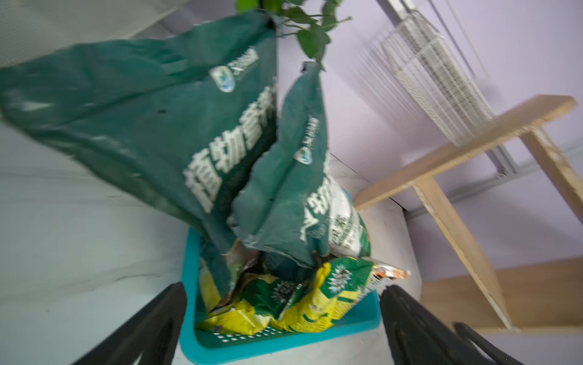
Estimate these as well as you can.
[request] Please tell me the depth of the point at (279, 289) as seen from the camera.
[reply] 26.4 cm
[request] Please tell me the depth of the point at (236, 322) as seen from the camera.
[reply] 23.0 cm
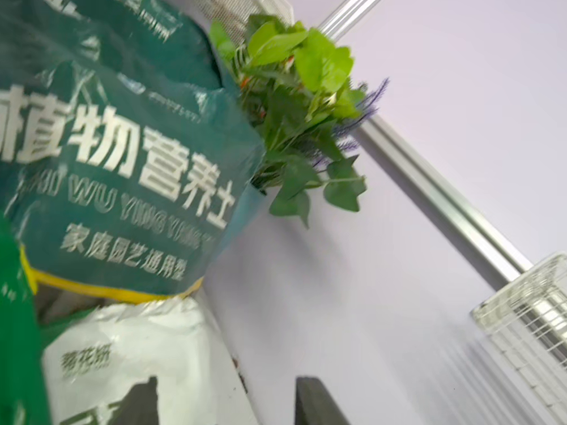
[request] Please tell me the depth of the point at (227, 398) as seen from the camera.
[reply] 53.9 cm
[request] Please tell me the depth of the point at (243, 20) as seen from the camera.
[reply] 44.2 cm
